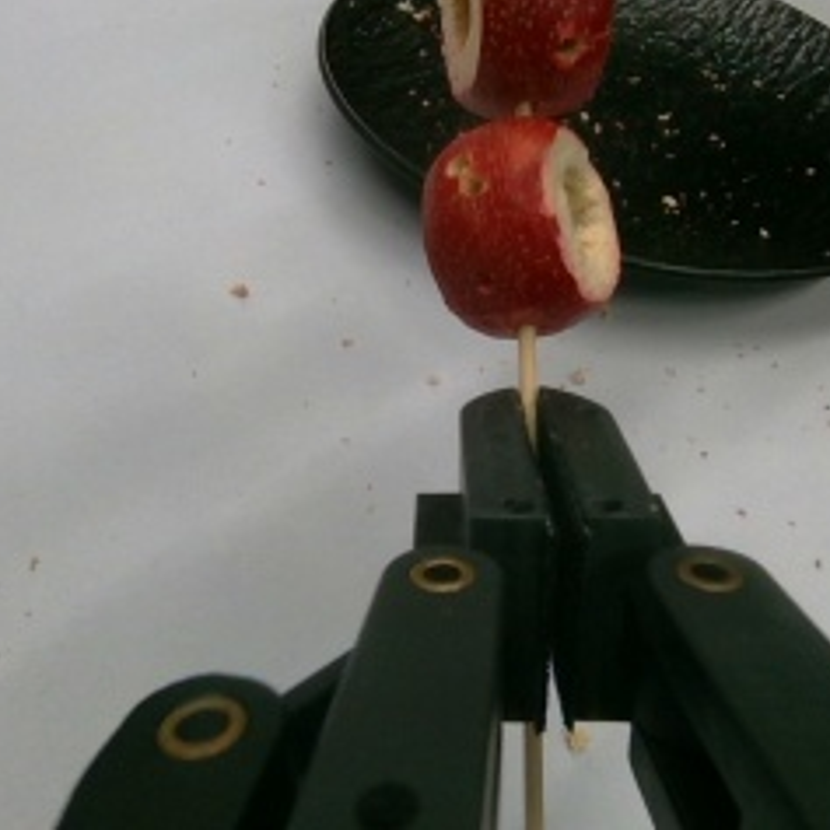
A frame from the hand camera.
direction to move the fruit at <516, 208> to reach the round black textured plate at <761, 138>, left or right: right
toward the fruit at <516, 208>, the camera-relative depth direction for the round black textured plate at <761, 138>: closer
